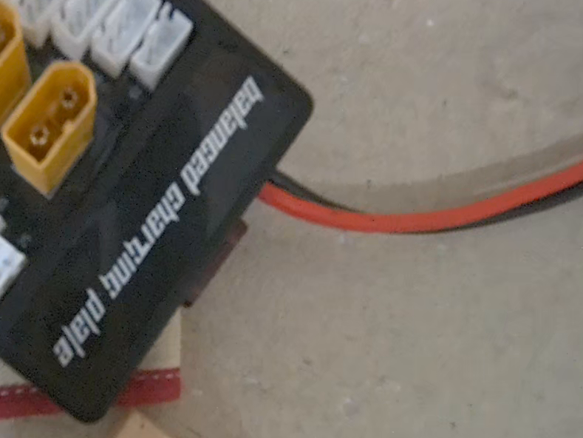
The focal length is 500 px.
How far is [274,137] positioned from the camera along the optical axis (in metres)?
0.093

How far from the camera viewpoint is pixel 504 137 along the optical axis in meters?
0.141

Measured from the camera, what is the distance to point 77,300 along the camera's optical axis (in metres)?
0.075

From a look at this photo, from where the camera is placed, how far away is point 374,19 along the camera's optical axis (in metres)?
0.136

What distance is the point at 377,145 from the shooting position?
0.425 ft

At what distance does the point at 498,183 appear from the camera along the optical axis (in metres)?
0.137

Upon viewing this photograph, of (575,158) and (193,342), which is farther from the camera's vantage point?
(575,158)

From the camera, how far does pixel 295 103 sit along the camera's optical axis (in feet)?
0.316

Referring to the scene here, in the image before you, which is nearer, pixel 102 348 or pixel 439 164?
pixel 102 348

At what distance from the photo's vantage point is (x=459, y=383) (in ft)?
0.410

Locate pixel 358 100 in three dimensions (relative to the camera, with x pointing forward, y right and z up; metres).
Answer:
(0.130, 0.013, 0.024)

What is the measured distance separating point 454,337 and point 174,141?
0.077 m

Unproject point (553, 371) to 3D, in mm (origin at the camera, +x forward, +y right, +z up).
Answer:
(133, 56, -34)

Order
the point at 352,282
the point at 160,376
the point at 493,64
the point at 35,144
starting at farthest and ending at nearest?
the point at 493,64 → the point at 352,282 → the point at 160,376 → the point at 35,144

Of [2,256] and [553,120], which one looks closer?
[2,256]

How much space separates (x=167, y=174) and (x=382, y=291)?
6.0 cm

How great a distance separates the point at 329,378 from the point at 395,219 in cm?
3.4

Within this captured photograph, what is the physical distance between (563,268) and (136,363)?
10.4cm

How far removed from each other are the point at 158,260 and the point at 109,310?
11 mm

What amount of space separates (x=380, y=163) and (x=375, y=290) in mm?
27

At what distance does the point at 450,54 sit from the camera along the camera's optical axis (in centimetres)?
14.1

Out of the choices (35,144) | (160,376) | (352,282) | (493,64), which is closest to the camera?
(35,144)

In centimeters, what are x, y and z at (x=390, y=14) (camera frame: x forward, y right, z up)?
(13.7, 2.0, 4.3)
